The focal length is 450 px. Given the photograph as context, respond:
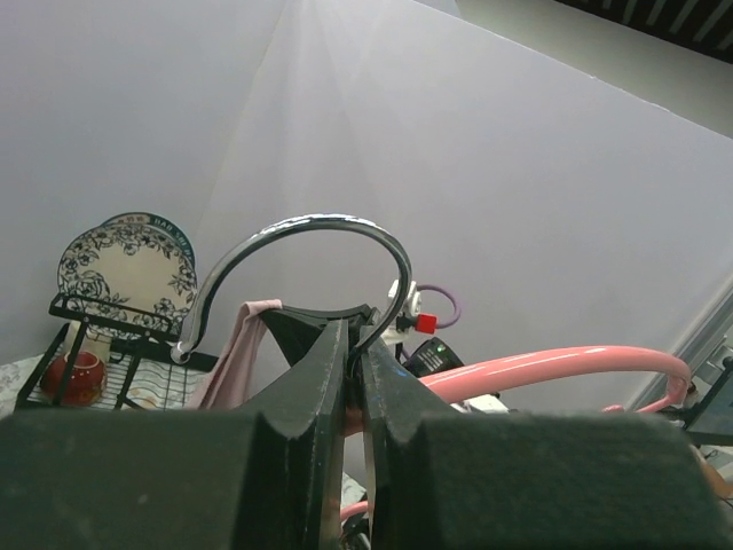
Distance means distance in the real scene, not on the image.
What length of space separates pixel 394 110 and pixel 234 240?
504 mm

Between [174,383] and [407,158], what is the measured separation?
0.719m

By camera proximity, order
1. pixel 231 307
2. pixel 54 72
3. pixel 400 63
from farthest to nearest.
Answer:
pixel 231 307, pixel 400 63, pixel 54 72

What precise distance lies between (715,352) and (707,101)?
310.8 cm

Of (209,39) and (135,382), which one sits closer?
(209,39)

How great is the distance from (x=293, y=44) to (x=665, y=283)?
87.6cm

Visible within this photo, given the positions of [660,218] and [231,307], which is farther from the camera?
[231,307]

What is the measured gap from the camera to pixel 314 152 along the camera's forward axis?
99.0 centimetres

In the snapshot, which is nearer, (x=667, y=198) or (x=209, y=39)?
(x=667, y=198)

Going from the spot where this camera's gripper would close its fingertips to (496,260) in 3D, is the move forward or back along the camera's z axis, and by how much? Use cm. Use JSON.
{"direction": "forward", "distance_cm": 71.0}

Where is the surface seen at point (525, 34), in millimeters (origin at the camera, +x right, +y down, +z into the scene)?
(1262, -1837, 3346)

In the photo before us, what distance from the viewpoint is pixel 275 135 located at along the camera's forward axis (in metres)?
1.030

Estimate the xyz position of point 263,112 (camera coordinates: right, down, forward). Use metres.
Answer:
(-0.216, -0.385, 1.036)

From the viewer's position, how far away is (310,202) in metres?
1.012

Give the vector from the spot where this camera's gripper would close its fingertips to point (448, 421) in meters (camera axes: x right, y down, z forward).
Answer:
(0.009, -0.006, -0.112)

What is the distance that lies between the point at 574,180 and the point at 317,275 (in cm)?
55.9

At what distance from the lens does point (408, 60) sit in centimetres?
87.7

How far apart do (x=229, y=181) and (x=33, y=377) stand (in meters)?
0.583

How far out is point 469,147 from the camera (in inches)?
33.49

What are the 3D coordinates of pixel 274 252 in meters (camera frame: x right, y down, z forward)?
(-0.199, -0.063, 1.075)

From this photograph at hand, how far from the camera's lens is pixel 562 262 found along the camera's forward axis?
0.813 m

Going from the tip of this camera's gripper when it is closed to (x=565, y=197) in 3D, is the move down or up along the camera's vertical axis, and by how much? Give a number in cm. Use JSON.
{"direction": "up", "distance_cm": 16.3}

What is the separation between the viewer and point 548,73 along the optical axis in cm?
78.4

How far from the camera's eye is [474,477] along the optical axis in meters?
0.032

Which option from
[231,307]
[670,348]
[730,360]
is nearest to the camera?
[730,360]

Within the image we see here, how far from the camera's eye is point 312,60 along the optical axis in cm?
96.5

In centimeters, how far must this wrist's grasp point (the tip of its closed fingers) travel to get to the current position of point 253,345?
37.5
